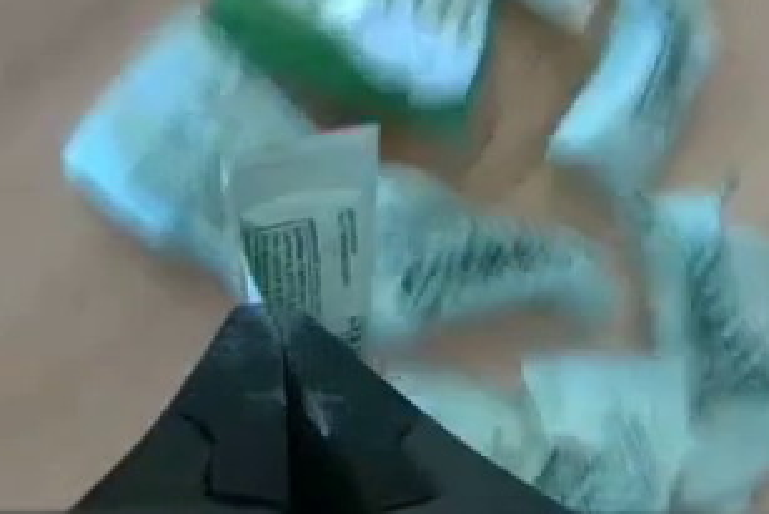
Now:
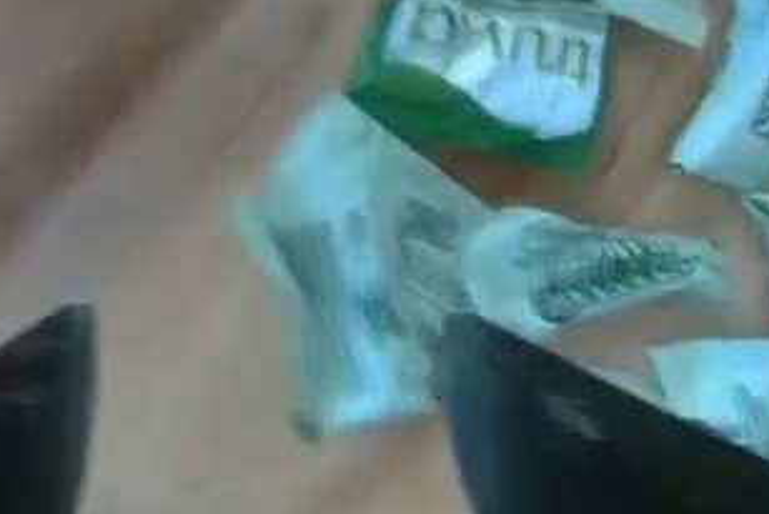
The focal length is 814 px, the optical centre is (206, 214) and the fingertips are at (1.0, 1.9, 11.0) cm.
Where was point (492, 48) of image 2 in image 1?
out of view
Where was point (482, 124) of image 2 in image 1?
[354, 68]
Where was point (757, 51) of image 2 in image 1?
[641, 39]
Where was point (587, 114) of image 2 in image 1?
[465, 78]
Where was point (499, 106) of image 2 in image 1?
[374, 52]
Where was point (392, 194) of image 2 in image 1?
[248, 139]
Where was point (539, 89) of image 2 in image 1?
[417, 42]
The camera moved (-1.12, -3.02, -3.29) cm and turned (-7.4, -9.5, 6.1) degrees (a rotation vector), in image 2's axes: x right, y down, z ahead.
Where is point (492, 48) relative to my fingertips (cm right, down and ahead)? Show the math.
Match in image 1: out of view, so can't triangulate
Estimated depth ≈ 16.8 cm
Right of the camera = (x − centre x) × depth / focal length = (492 − 206) × 16.8 / 814 = 5.9 cm
Down from the camera = (y − centre y) × depth / focal length = (48 − 214) × 16.8 / 814 = -3.4 cm
From the fingertips = (right, down, depth) − fingertips = (5.9, -3.4, 16.8) − (1.0, 1.9, 11.0) = (4.9, -5.3, 5.8) cm
Is that point where the fingertips would close? no
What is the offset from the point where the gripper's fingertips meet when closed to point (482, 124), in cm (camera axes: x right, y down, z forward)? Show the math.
Match in image 1: (354, 68)
Lens distortion: small
Without the rotation = (354, 68) rotated by (7.4, 9.5, -6.1) degrees = (483, -77)
Parallax in y = -77 − 124 = -201 px
Pixels from centre = -77 − 214 = -291 px
Depth = (focal length × move down − pixels from centre × move ahead) / parallax = (814 × (-3.02) − (-291) × (-3.29)) / (-201) = (-2458.28 − 957.39) / (-201) = -3415.67 / (-201) = 17.0 cm
Right of the camera = (x − centre x) × depth / focal length = (482 − 206) × 17.0 / 814 = 5.8 cm
Down from the camera = (y − centre y) × depth / focal length = (124 − 214) × 17.0 / 814 = -1.9 cm
From the fingertips = (right, down, depth) − fingertips = (5.8, -1.9, 17.0) − (1.0, 1.9, 11.0) = (4.8, -3.8, 6.0) cm
Is that point where the fingertips would close? no
